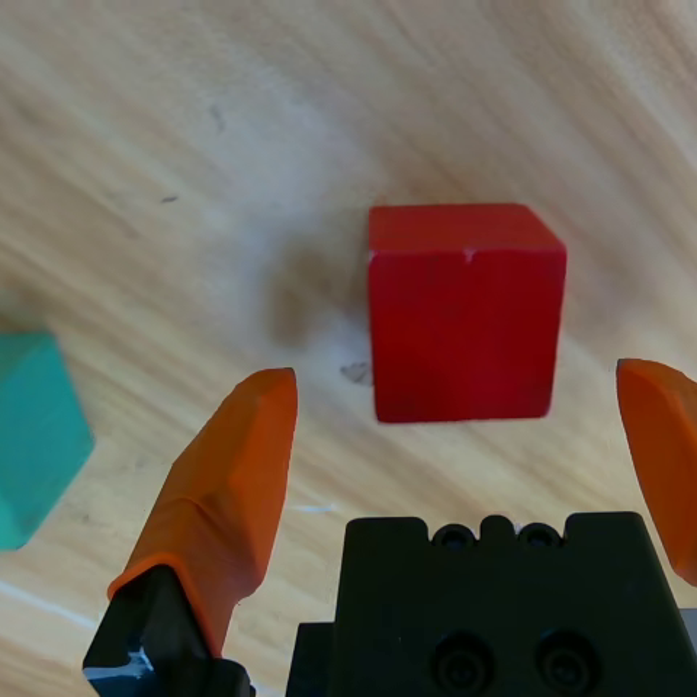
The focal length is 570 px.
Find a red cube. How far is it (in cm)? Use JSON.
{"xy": [463, 310], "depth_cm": 11.6}
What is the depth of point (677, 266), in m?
0.158
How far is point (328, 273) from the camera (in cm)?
15.2
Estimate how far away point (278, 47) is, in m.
0.127
